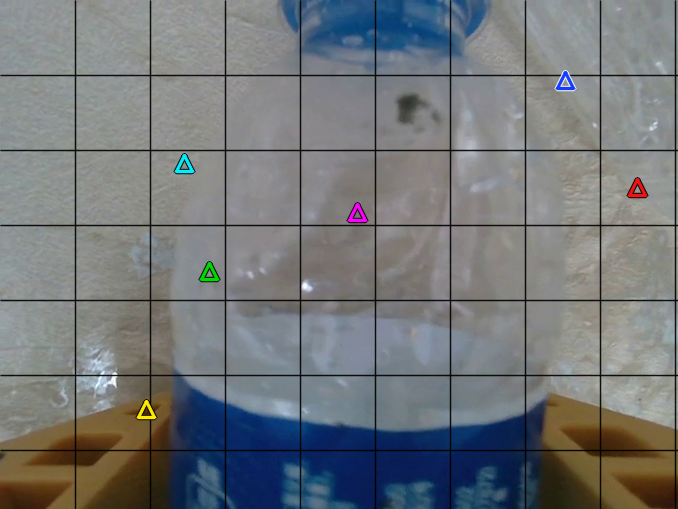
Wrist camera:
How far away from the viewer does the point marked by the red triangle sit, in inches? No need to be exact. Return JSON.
{"result_in": 4}
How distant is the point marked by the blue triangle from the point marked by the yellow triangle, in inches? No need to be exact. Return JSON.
{"result_in": 5}
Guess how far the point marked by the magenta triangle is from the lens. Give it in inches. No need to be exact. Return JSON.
{"result_in": 3}
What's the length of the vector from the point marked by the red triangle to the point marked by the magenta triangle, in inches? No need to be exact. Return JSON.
{"result_in": 3}
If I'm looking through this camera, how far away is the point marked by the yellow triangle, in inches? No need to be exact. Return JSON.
{"result_in": 3}
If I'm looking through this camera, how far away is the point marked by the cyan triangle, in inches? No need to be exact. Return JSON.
{"result_in": 3}
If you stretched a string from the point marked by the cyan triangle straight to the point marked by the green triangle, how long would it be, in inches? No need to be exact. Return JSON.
{"result_in": 1}
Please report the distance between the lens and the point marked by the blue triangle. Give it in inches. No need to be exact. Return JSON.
{"result_in": 4}
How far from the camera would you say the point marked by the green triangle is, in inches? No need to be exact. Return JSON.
{"result_in": 3}
